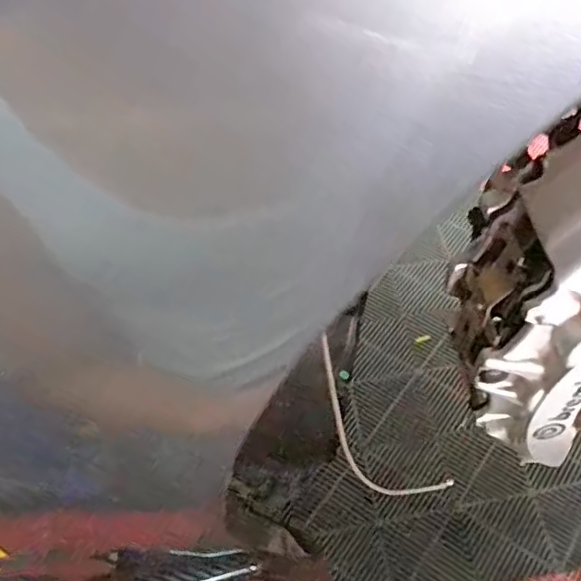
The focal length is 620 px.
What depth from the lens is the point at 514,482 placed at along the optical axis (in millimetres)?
1373

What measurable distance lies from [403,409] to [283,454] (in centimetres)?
33.2

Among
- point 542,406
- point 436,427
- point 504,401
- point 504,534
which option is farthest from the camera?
point 436,427

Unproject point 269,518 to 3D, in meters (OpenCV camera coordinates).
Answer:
(-0.048, 0.540, 1.439)

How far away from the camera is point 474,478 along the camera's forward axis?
1396 millimetres

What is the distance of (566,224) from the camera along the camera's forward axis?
0.339m

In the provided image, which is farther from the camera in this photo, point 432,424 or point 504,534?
point 432,424

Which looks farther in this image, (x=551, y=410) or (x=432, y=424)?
(x=432, y=424)

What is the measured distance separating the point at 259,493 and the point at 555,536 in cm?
70.2

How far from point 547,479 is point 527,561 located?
197 mm

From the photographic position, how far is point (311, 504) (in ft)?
4.736

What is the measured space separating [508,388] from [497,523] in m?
1.087

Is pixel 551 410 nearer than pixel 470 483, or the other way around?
pixel 551 410

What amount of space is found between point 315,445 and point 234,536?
0.914 ft

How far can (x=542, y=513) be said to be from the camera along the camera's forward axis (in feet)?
4.390

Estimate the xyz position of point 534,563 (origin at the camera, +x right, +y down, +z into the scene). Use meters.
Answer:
(0.553, 0.624, 1.297)

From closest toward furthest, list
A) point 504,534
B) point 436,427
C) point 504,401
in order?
point 504,401, point 504,534, point 436,427

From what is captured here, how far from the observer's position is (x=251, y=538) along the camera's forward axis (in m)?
1.417

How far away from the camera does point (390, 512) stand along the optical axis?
140.6cm

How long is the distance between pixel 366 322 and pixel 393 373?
0.155m

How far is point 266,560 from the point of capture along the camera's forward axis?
1396mm

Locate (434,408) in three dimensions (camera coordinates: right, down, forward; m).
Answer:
(0.370, 0.306, 1.526)

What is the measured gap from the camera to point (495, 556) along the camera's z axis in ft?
4.315
